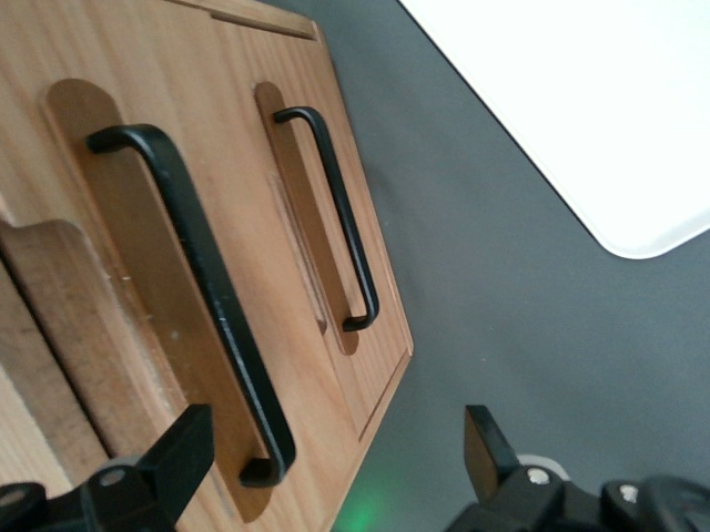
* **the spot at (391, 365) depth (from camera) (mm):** 412
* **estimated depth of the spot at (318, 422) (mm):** 279
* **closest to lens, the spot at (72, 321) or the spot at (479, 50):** spot at (72, 321)
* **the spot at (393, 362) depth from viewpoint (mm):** 418
